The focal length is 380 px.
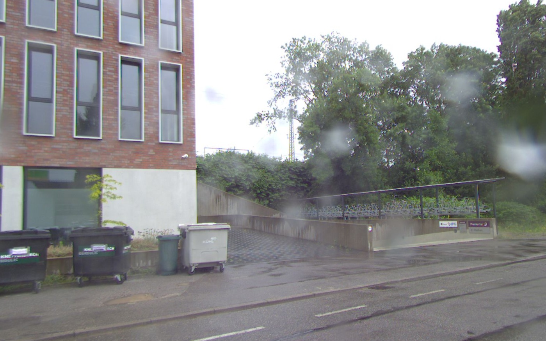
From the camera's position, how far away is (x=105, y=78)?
13708 millimetres

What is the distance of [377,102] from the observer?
158 ft

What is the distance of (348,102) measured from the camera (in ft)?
117

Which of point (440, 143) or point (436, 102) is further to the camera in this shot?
point (436, 102)

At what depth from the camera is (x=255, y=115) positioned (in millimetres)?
48723

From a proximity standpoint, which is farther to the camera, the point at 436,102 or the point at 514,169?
the point at 436,102

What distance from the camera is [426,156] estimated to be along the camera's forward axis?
42.9m

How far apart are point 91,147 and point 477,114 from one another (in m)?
42.8

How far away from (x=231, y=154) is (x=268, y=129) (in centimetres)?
861

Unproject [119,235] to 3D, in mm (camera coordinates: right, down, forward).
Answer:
(-3631, 1489, 9318)

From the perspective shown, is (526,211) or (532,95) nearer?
(526,211)

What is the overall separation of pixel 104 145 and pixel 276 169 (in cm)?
3128

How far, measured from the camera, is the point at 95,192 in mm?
11649

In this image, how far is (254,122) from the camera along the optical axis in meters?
49.5

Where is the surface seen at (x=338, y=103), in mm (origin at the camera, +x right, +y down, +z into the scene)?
(6406, -6266, 37100)

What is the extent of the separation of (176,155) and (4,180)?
17.0 feet

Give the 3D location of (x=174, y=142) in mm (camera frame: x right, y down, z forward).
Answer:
(-3643, -995, 14529)

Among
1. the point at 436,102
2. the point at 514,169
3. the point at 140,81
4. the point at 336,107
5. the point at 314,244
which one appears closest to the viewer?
the point at 140,81

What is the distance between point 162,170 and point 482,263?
35.4 feet

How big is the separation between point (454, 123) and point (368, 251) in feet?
119

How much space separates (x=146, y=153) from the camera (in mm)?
14053

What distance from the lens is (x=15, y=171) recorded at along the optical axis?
12324 millimetres

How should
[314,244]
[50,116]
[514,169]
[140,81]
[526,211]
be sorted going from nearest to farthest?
[50,116]
[140,81]
[314,244]
[526,211]
[514,169]
